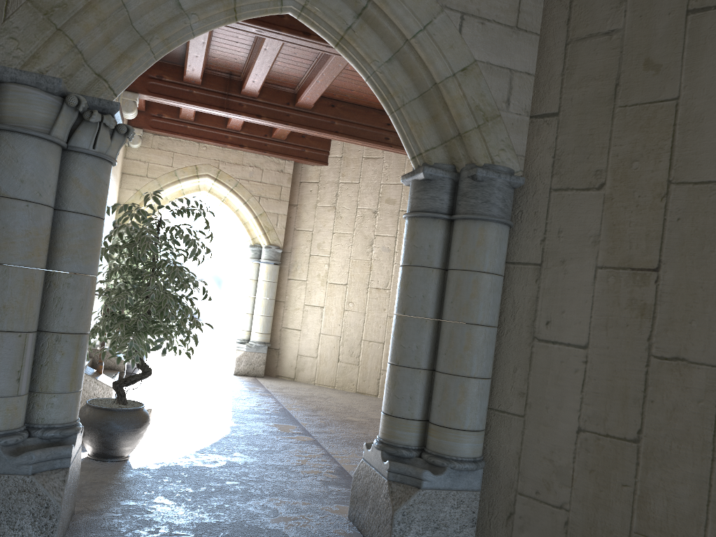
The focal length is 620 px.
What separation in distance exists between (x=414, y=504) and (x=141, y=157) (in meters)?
6.48

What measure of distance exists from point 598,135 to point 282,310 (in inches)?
247

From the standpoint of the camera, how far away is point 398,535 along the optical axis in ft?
8.59

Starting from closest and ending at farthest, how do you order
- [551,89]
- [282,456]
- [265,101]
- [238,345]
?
1. [551,89]
2. [282,456]
3. [265,101]
4. [238,345]

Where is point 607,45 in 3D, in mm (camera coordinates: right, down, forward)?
(1069, -1079, 2657)

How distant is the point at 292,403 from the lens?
650 centimetres

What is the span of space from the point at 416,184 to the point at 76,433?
1.80 metres

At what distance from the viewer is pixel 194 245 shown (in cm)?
384

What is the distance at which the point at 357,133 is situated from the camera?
22.8 feet

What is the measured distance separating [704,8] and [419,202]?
1.34 m

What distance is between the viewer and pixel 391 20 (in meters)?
2.66

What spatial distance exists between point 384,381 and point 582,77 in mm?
5457

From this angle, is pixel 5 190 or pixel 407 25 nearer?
pixel 5 190

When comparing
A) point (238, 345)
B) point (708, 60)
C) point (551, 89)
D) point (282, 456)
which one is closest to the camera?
point (708, 60)

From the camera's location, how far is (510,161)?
2780 millimetres

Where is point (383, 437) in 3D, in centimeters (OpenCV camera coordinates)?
(12, 65, 287)

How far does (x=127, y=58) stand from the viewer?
243 cm

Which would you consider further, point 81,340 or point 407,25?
point 407,25

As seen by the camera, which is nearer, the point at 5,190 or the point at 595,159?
the point at 5,190

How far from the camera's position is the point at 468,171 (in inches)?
109

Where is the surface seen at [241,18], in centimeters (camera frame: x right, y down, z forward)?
(-50, -119, 264)

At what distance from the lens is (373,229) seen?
7.98 metres

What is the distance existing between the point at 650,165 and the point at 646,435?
42.1 inches
